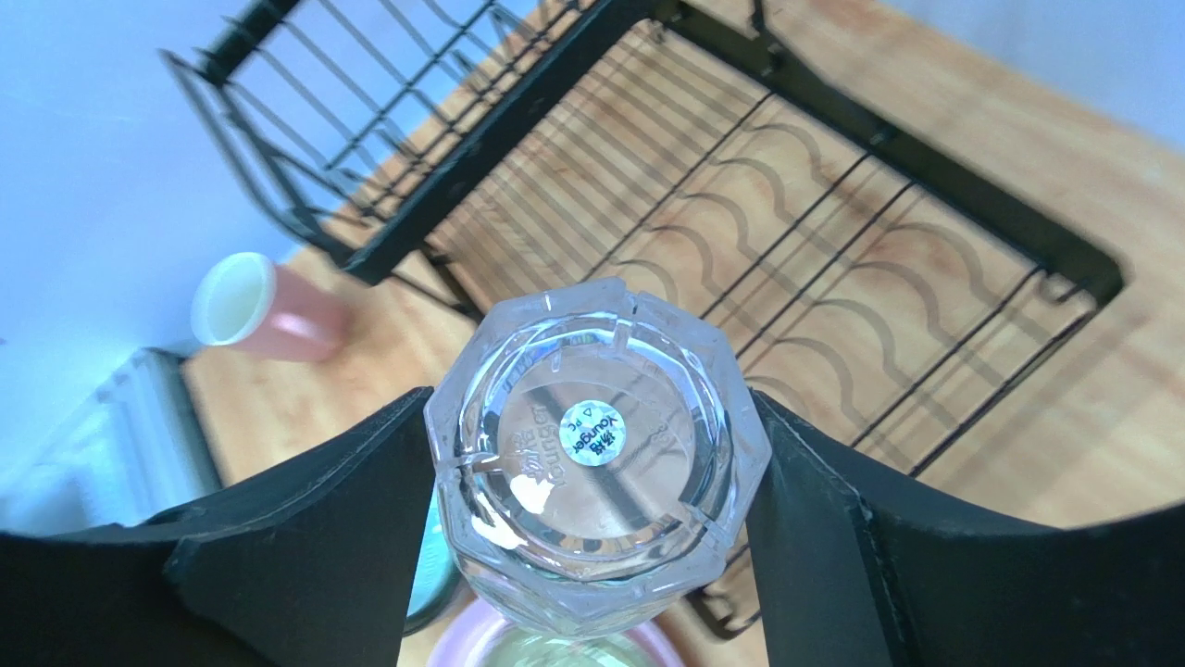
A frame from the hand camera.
is the pink mug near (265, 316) down or up from the dish rack near (606, 137) in the frame

down

Against the dish rack near (606, 137), is the pink mug positioned right or left in this shot?

left

Is the pink mug narrow enough to fit in a gripper that opens to 4.5 centimeters?

no

